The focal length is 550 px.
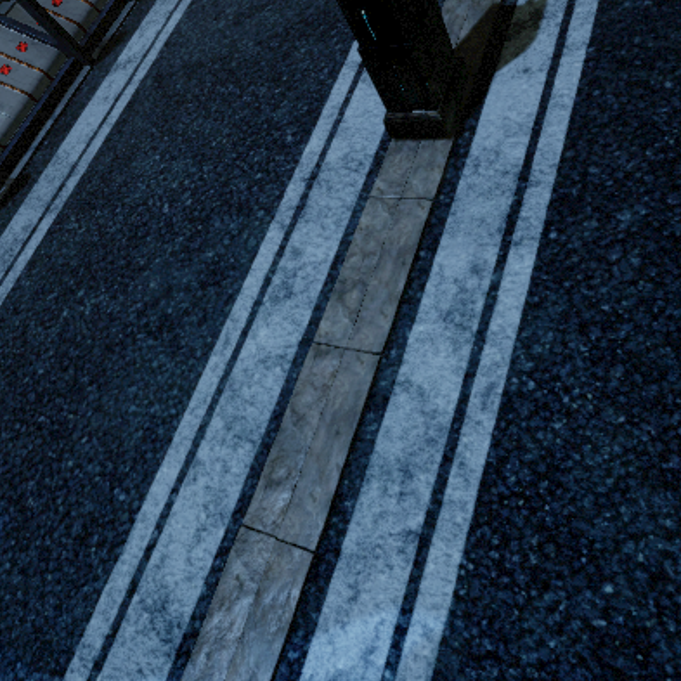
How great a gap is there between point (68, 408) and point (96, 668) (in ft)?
6.40

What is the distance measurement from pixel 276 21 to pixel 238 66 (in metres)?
0.68

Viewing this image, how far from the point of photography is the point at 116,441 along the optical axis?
4.40 metres

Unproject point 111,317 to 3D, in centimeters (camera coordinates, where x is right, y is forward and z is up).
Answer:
(-193, 503, 21)

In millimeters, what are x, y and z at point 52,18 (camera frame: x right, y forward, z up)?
(-3353, 6808, 3836)

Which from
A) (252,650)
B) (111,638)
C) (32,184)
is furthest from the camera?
(32,184)

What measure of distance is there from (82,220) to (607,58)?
16.7ft

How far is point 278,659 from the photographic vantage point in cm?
317

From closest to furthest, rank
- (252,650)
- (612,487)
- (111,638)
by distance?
(612,487), (252,650), (111,638)

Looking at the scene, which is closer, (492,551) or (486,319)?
(492,551)

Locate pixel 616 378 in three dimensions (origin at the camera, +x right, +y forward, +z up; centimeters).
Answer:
(154, 293, -21)

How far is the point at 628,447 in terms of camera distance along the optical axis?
2.77 metres

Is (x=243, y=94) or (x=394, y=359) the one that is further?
(x=243, y=94)

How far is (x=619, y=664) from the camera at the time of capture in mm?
2453

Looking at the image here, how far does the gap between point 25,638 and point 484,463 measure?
3.25 meters

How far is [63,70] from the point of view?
284 inches

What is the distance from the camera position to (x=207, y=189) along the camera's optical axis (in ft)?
17.2

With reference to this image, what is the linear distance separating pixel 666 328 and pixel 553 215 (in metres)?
1.05

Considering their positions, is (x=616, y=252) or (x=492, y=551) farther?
(x=616, y=252)

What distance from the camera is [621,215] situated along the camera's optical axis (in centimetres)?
329

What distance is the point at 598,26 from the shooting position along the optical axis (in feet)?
13.1

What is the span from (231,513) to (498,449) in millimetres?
1773

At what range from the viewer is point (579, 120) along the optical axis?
3.72m
